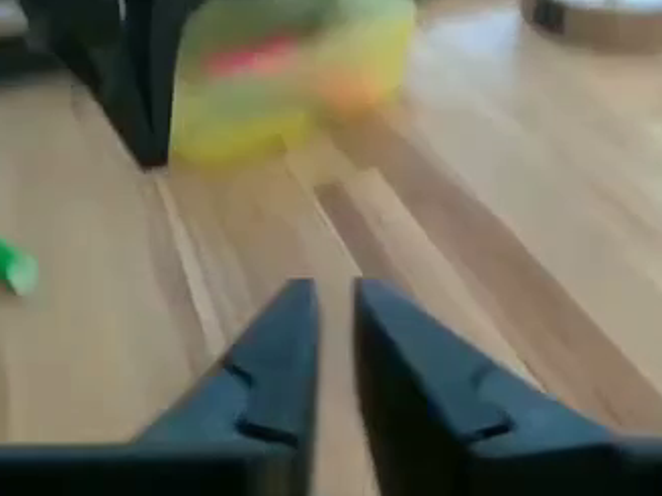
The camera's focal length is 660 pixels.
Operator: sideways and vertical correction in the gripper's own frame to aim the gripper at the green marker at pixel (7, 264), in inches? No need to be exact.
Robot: 6 inches to the left, 4 inches down
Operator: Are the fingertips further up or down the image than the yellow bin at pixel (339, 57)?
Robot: down
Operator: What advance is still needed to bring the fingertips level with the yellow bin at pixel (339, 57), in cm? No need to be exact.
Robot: approximately 33 centimetres
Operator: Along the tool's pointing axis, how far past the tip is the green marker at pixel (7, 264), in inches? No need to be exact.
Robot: approximately 9 inches
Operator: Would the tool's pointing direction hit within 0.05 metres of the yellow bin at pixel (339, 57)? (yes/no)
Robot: yes
